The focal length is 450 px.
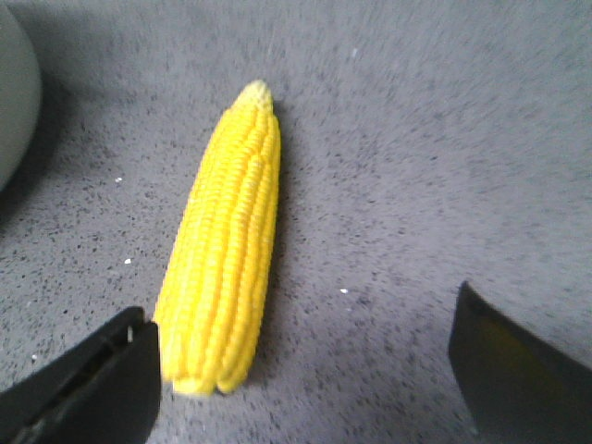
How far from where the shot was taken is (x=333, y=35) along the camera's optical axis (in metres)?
0.340

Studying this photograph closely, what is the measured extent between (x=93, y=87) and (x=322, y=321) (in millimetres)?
239

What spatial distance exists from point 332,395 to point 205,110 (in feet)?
0.660

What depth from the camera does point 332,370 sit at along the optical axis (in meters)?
0.232

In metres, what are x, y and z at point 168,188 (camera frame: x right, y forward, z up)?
(-0.079, 0.291, 0.015)

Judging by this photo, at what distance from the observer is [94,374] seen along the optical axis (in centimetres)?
8.6

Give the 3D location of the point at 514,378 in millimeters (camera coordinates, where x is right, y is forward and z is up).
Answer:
(42, 87, -32)

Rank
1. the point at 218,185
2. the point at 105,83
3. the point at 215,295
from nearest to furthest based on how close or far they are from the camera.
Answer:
1. the point at 215,295
2. the point at 218,185
3. the point at 105,83

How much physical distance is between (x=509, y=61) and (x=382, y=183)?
5.12 inches

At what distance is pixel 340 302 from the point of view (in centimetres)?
24.7

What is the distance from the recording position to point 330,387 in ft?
0.750

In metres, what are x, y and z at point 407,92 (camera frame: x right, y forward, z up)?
(0.077, 0.308, 0.080)

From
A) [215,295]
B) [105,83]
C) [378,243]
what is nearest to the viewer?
[215,295]

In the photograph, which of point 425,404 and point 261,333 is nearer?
point 425,404

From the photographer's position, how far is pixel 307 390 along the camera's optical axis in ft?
0.751

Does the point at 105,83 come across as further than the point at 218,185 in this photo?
Yes

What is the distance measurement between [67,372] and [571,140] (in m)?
0.297

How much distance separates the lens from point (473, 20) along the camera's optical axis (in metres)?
0.334

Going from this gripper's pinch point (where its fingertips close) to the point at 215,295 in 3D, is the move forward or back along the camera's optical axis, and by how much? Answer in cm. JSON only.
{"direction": "forward", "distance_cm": 9.2}

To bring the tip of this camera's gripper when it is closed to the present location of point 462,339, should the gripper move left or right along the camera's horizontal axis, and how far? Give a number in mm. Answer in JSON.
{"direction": "right", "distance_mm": 37}

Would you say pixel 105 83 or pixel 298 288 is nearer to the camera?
pixel 298 288

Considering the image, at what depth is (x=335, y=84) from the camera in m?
0.317

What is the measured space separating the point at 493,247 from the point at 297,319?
0.115 m

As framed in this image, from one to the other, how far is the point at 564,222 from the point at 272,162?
0.166 m

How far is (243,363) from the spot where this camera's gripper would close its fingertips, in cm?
10.3

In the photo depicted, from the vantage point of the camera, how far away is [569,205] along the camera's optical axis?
0.260 meters

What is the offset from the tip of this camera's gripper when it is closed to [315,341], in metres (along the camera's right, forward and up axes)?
(0.009, 0.123, -0.036)
